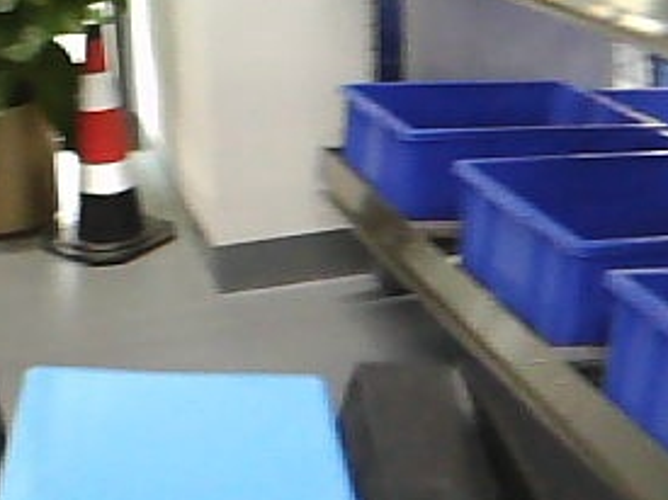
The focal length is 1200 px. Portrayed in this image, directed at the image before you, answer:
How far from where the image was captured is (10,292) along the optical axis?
102.04 inches

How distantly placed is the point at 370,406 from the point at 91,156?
266.4 centimetres

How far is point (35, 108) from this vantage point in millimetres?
2786

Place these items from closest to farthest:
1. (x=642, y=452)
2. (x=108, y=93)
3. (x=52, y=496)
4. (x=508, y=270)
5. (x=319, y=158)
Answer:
(x=52, y=496), (x=642, y=452), (x=508, y=270), (x=319, y=158), (x=108, y=93)

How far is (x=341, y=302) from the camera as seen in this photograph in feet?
8.162

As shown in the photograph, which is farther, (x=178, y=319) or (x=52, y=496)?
(x=178, y=319)

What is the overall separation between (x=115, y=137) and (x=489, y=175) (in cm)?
112.5

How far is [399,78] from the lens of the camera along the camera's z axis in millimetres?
2371

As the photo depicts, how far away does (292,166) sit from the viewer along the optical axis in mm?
2429

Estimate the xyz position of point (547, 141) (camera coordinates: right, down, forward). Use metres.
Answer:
(0.350, -0.181, 2.057)

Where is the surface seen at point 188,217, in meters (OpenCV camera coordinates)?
(-0.329, -0.072, 2.735)

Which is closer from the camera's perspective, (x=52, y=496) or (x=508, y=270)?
(x=52, y=496)

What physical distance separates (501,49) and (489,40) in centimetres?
3.4

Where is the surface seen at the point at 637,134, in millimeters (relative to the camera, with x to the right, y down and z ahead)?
(501, -197, 2102)

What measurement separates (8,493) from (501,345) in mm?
1672

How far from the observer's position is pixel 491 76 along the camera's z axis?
247.5 centimetres

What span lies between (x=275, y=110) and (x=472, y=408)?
2.291 metres

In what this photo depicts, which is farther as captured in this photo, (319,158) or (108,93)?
(108,93)

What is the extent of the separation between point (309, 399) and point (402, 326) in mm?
2283

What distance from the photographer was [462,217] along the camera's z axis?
1884mm

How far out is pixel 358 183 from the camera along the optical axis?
7.159ft

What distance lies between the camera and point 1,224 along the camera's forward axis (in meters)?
2.876

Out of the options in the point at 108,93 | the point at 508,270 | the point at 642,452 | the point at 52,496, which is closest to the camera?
the point at 52,496
